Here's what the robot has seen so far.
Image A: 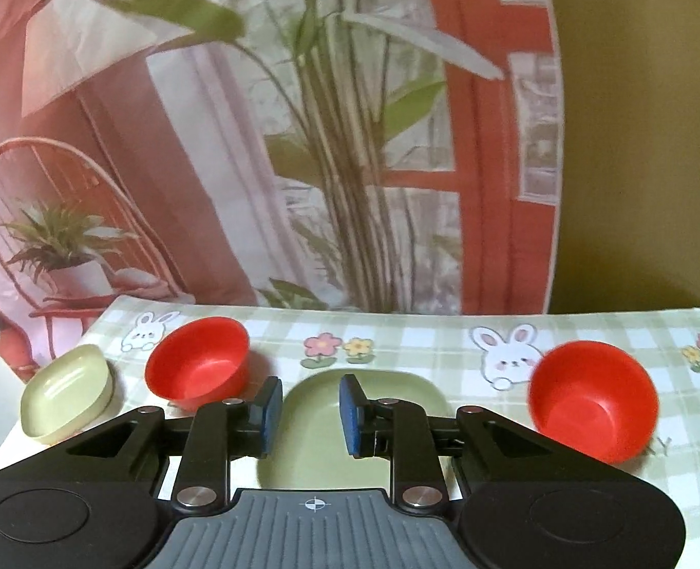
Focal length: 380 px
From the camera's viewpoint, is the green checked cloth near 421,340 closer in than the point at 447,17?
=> no
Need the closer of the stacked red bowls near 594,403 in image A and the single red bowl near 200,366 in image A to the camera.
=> the stacked red bowls
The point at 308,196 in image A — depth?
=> about 41.6 cm
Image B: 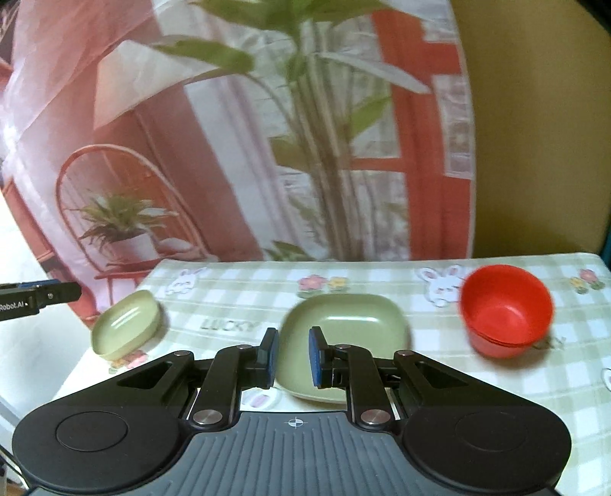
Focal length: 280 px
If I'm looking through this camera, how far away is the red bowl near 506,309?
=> about 28.0 cm
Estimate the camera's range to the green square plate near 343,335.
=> about 33.8 cm
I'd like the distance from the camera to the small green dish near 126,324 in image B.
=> about 46.2 cm
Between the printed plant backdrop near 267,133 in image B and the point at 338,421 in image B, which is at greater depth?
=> the printed plant backdrop near 267,133 in image B
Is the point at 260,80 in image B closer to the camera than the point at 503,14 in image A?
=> no
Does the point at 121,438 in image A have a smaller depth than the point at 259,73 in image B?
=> yes
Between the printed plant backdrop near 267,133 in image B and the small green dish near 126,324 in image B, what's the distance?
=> about 41.6 cm
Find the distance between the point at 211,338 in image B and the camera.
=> about 39.7 cm
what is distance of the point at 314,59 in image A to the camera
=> about 30.9 cm
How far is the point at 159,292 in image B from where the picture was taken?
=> about 53.6 cm
